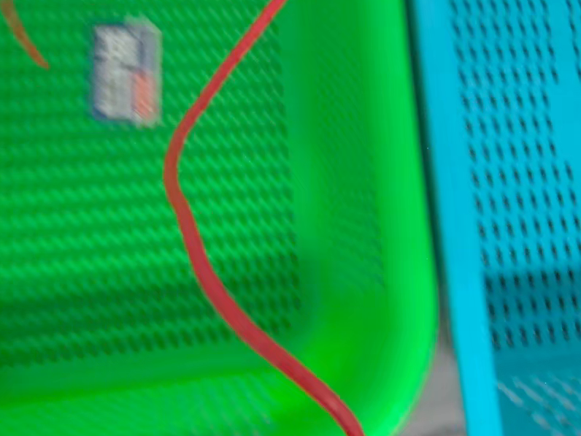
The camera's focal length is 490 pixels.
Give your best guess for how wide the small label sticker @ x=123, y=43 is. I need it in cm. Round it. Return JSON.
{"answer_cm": 4}
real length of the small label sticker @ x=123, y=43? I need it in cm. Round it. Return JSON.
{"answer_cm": 5}
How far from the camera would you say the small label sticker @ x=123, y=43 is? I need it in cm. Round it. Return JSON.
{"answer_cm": 27}
